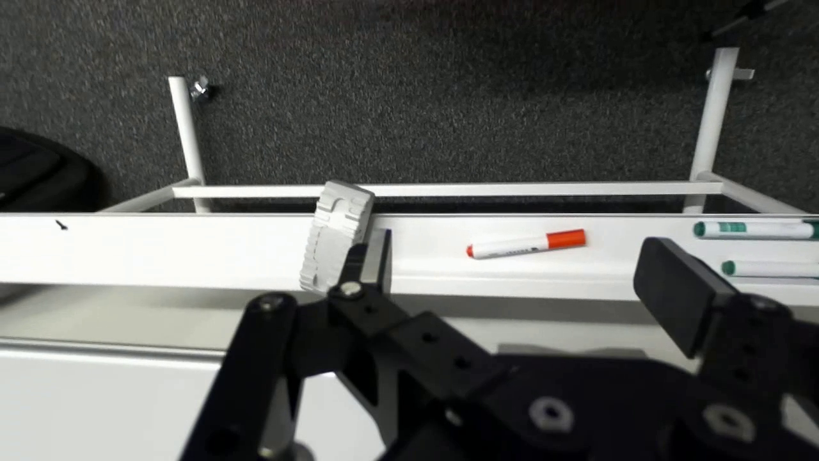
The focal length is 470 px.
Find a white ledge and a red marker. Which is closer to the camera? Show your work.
White ledge: at (159, 250), depth ≈ 63.0 cm
Red marker: at (526, 244), depth ≈ 53.1 cm
Compare the depths: 53.1 < 63.0
Closer: red marker
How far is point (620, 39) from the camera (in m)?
1.027
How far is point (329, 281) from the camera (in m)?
0.501
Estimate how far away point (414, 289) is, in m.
0.572
